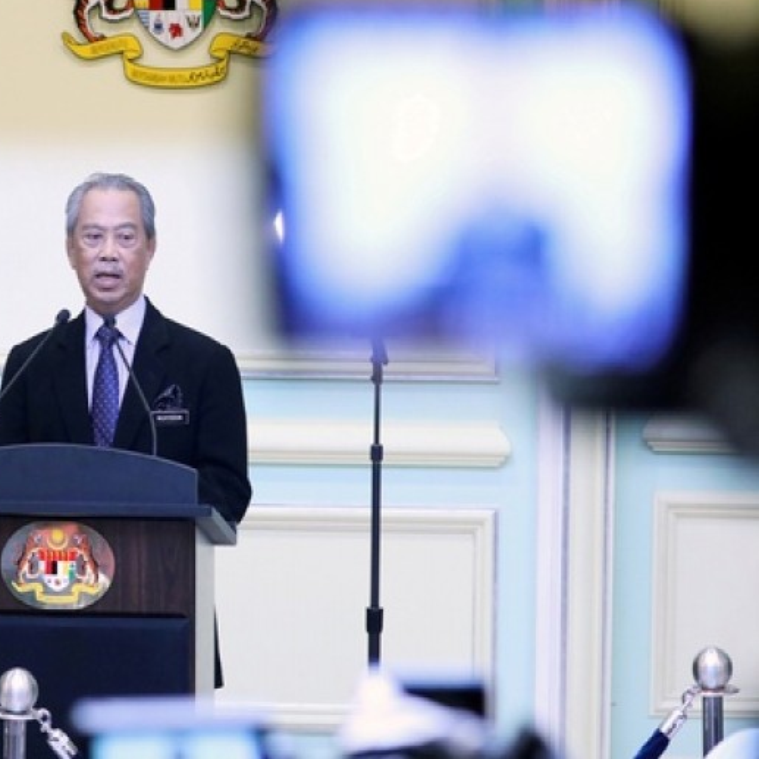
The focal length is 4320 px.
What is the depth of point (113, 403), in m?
6.812
